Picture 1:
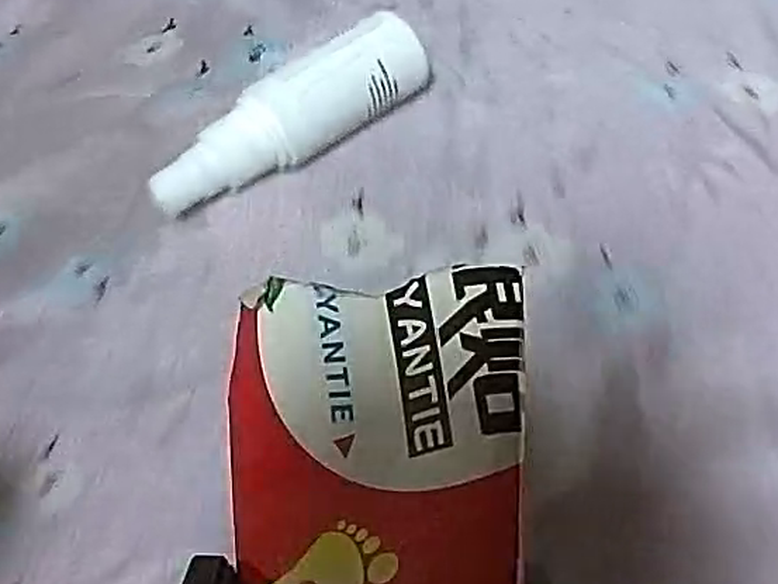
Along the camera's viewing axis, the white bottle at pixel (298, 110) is 0.261m out.
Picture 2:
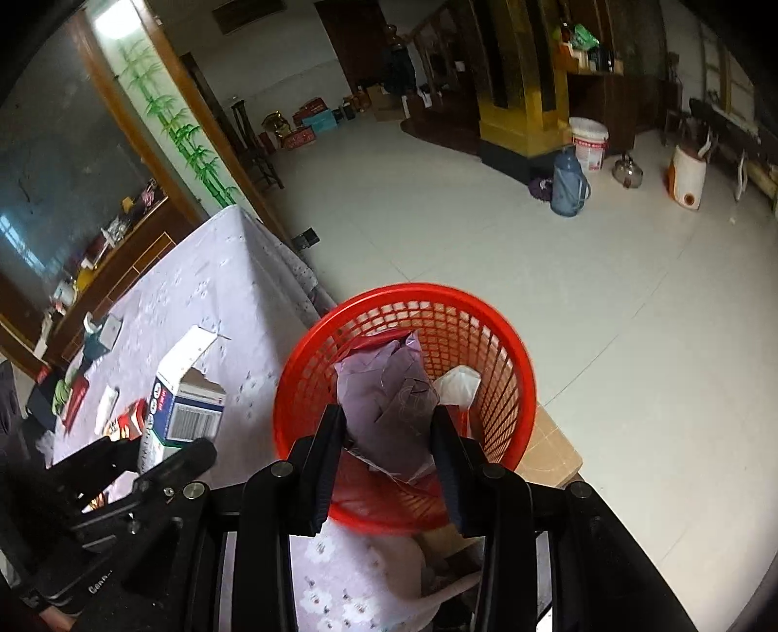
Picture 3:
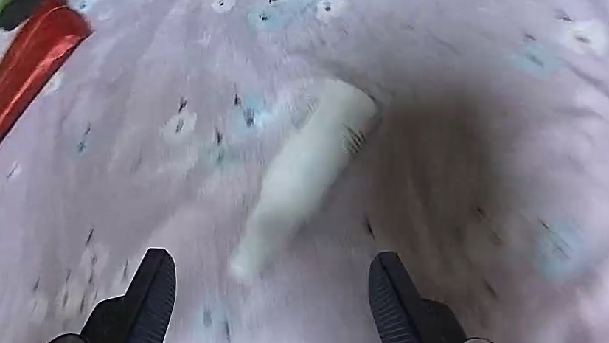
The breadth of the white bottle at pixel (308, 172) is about 0.029m.
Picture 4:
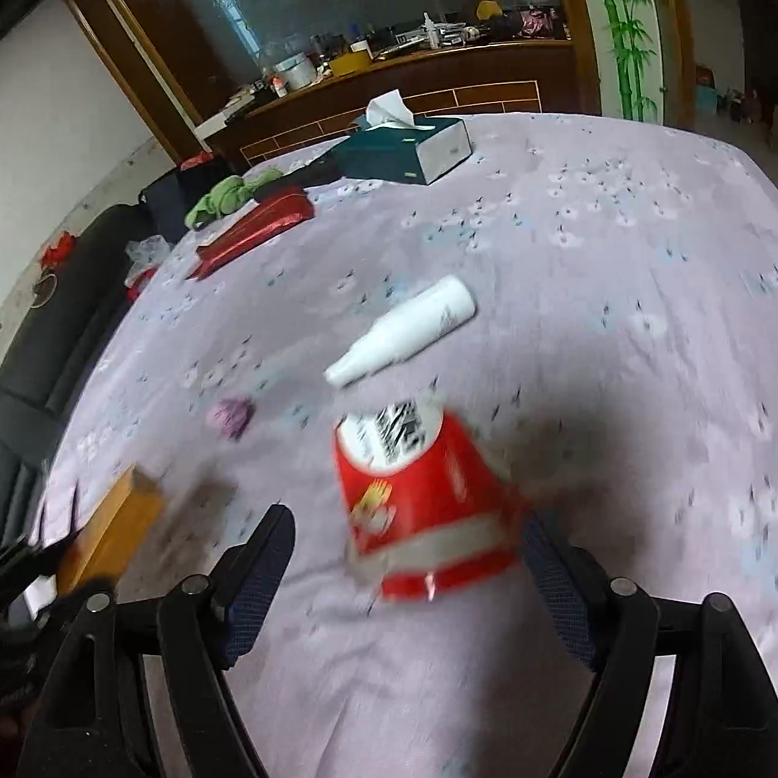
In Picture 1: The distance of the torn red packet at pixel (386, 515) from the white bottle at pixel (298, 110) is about 0.183m.
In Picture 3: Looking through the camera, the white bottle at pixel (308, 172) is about 0.195m away.
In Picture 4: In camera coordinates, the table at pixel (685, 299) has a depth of 0.186m.
